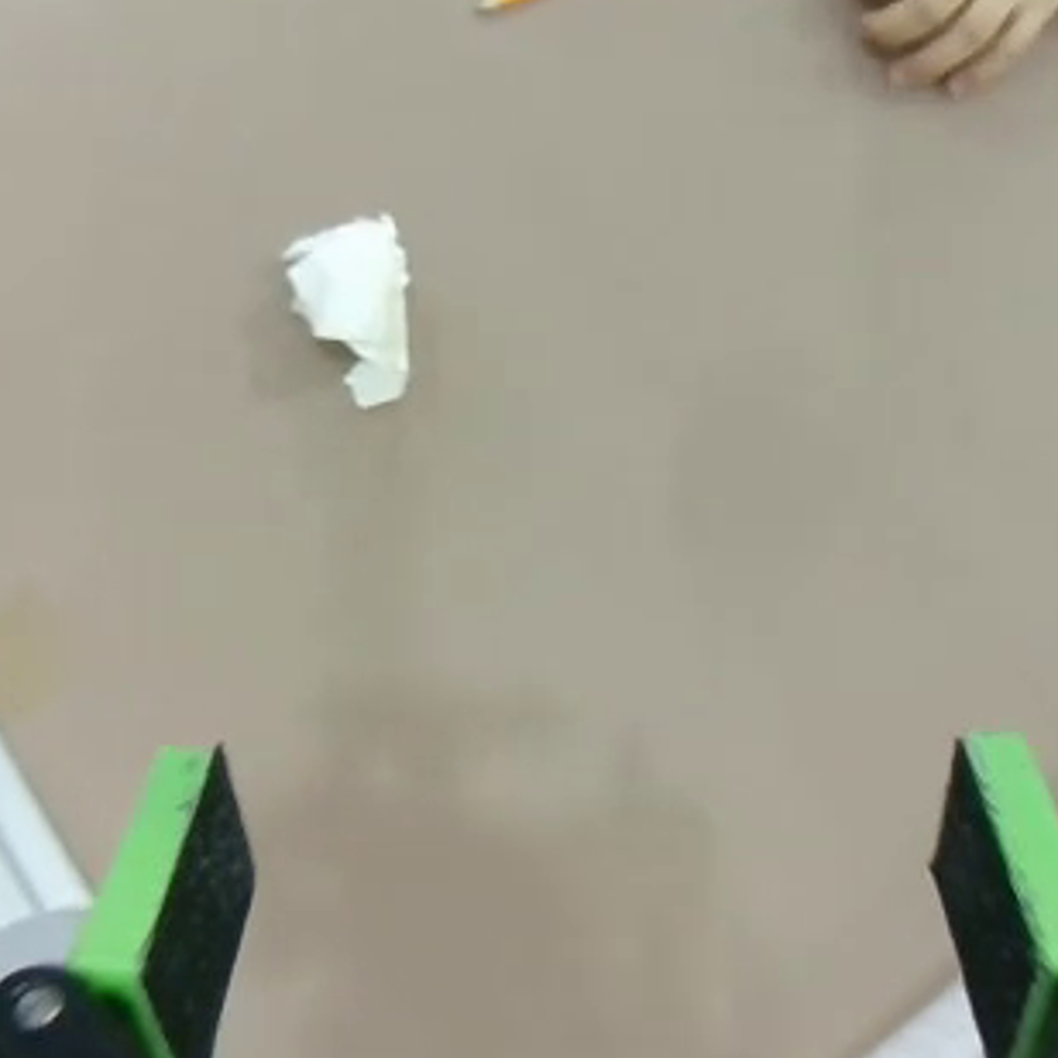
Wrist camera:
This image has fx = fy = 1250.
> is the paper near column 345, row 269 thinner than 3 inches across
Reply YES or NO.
YES.
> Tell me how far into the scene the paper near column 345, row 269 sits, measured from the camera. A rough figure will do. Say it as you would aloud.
Eighteen inches.
